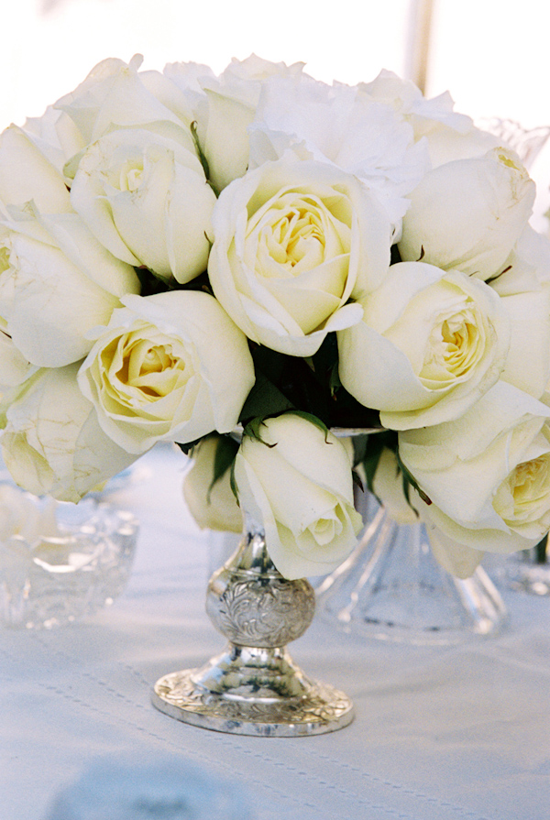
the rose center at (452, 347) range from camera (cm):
55.5
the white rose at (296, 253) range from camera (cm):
55.0
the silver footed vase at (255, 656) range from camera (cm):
63.7
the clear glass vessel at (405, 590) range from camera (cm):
82.3
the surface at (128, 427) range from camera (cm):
55.3
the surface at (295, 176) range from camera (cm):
55.6
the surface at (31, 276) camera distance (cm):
54.9
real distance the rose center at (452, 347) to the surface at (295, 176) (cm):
9.4
